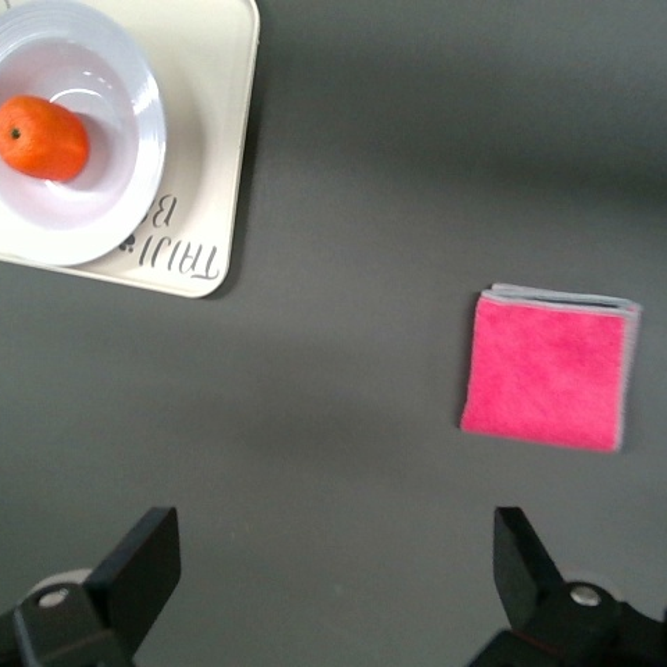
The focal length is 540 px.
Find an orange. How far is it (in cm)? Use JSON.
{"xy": [39, 136], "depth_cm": 44.6}
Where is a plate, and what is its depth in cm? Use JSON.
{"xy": [124, 86], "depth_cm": 46.1}
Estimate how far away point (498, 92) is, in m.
0.42
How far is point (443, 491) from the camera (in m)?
0.47
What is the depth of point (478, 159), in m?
0.43
